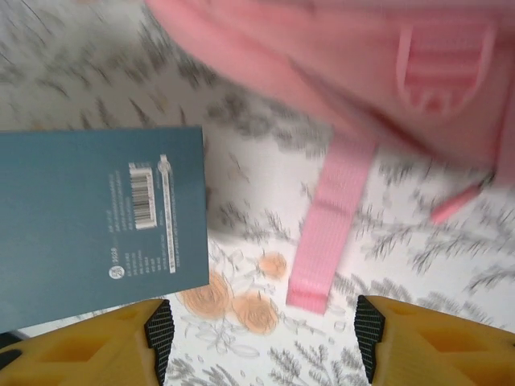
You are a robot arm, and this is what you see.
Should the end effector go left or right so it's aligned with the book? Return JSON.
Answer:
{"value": "left"}
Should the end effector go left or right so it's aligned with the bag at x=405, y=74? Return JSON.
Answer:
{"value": "right"}
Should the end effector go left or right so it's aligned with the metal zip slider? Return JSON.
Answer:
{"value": "right"}
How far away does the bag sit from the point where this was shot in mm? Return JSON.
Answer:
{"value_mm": 130}
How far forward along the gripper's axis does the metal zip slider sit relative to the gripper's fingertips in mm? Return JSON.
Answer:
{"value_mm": 82}
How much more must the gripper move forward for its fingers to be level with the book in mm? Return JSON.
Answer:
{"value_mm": 59}
